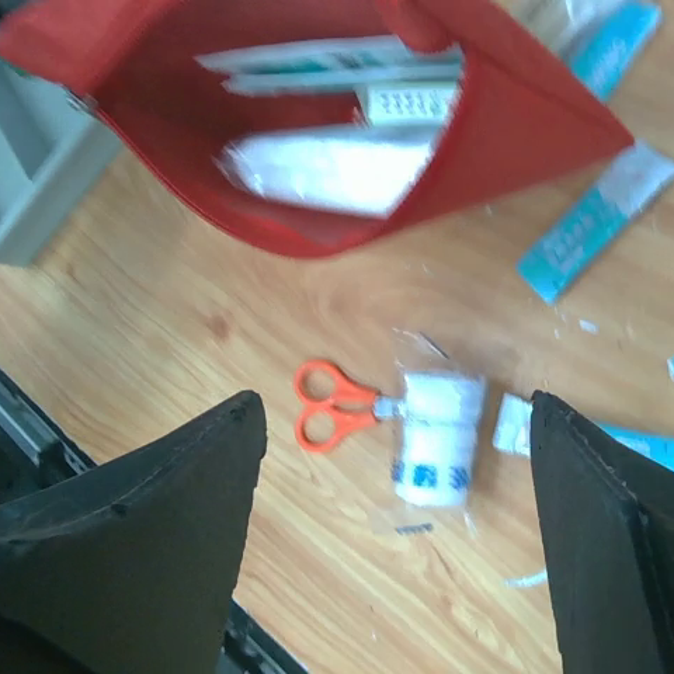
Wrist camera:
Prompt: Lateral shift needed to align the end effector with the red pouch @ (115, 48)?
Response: 8.9 cm left

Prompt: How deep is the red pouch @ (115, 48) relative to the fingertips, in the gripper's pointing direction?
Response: 10.8 cm

